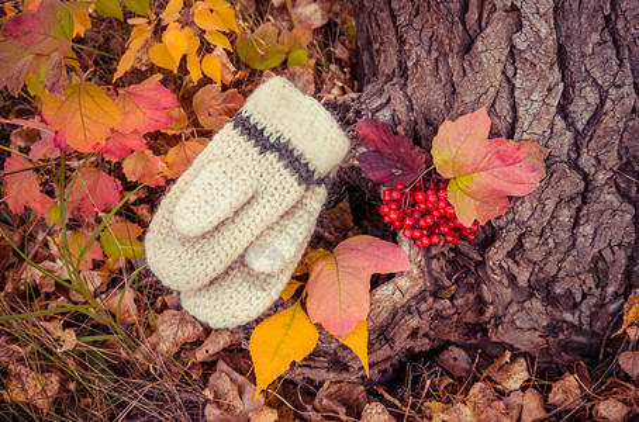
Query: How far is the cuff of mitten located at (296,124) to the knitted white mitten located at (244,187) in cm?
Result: 8.4 centimeters
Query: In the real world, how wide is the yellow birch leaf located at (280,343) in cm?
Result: 5.5 centimeters
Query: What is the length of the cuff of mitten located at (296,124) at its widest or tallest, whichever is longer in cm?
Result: 11.0 centimeters
